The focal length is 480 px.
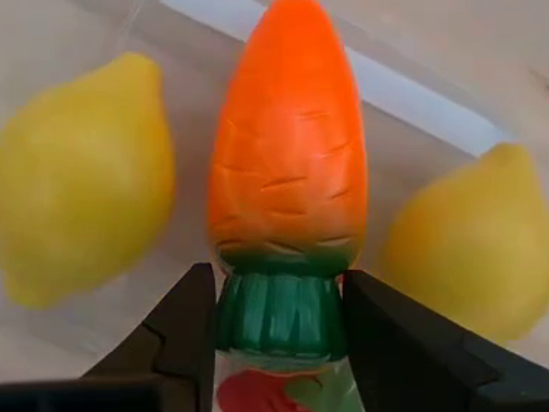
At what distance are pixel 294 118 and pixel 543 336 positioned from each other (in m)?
0.132

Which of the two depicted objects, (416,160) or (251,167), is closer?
(251,167)

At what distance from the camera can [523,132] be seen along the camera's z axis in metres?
0.161

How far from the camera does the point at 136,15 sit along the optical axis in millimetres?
133

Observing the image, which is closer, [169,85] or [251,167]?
[251,167]

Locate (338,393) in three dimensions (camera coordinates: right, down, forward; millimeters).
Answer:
(16, 48, 123)

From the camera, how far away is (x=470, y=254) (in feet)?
0.393

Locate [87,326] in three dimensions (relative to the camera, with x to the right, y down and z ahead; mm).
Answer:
(-57, 37, 139)

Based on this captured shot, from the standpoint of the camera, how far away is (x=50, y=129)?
91 millimetres

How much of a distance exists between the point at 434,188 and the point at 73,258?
9.4 cm

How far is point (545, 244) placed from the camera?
0.126 m

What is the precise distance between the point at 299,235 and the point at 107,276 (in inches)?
1.76

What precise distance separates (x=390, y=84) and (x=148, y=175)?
87 millimetres

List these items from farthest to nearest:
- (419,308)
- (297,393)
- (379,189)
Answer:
(379,189), (297,393), (419,308)

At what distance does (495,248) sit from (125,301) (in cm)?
10.3

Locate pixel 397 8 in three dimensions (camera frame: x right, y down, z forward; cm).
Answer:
(3.7, -6.0, 14.8)

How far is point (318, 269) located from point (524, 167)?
7.1 cm

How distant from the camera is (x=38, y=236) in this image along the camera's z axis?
0.304 feet

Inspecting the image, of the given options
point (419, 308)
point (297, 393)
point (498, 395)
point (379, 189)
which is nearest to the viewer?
point (498, 395)

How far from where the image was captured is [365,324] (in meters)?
0.093

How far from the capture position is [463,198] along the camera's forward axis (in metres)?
0.126

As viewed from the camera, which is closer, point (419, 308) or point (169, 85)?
point (419, 308)

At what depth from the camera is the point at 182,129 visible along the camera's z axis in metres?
0.139
